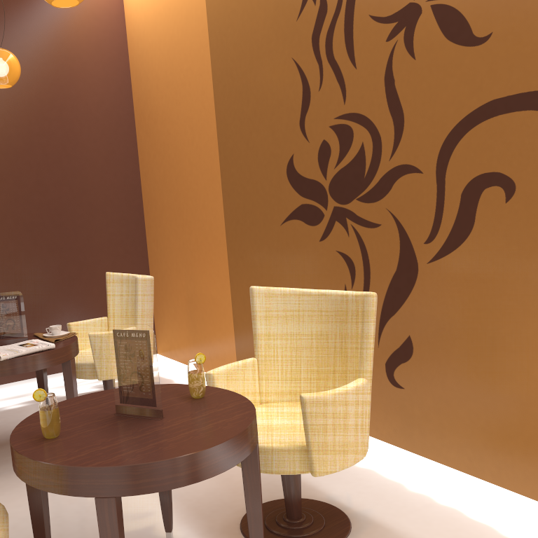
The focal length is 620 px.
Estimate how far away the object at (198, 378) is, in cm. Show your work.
Endpoints: (197, 353), (197, 398)
Actual size ≈ 17.7 cm
Size in the image = 398 - 353 = 45 px
Depth = focal length * actual size / size in the image = 620 * 17.7 / 45 = 243.9 cm
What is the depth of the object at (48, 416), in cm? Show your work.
Endpoints: (41, 388), (54, 438)
Actual size ≈ 17.4 cm
Size in the image = sqrt((54 - 41)^2 + (438 - 388)^2) = 52 px
Depth = focal length * actual size / size in the image = 620 * 17.4 / 52 = 207.5 cm
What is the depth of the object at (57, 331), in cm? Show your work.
Endpoints: (44, 336), (68, 331)
Actual size ≈ 15.9 cm
Size in the image = sqrt((68 - 44)^2 + (336 - 331)^2) = 25 px
Depth = focal length * actual size / size in the image = 620 * 15.9 / 25 = 394.3 cm
